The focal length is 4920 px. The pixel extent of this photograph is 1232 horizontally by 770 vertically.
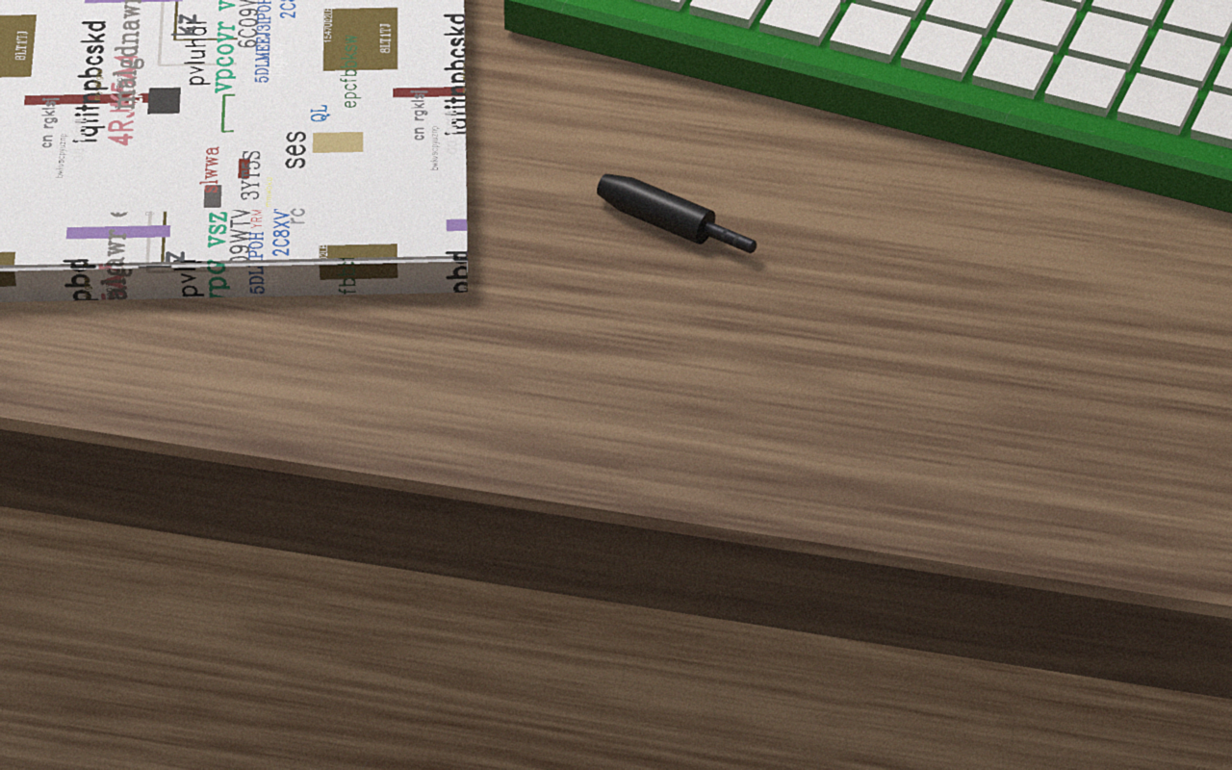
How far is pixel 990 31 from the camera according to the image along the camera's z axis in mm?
1250

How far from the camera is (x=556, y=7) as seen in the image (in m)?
1.26

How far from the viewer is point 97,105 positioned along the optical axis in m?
1.23

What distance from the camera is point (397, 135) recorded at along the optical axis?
4.016 ft

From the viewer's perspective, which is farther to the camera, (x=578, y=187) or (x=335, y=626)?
(x=335, y=626)

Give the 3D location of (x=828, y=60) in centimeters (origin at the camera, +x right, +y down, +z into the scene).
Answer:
(5.4, -8.2, 124.1)

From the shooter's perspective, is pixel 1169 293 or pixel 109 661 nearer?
pixel 1169 293

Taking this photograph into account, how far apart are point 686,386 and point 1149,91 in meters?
0.15

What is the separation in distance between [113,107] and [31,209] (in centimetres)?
4.3

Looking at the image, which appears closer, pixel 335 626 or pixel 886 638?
pixel 886 638

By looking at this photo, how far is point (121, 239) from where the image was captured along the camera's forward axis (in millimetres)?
1195

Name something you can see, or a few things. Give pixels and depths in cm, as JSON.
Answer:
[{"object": "plug", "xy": [668, 211], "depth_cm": 120.8}]

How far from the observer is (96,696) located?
2.15 m

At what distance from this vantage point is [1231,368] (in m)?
1.18

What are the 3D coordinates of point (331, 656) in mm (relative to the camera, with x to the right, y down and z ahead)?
(-125, 120, 2167)

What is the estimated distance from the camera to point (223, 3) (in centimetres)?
126.3

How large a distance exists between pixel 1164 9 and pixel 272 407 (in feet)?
0.85

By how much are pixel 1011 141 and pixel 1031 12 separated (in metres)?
0.04
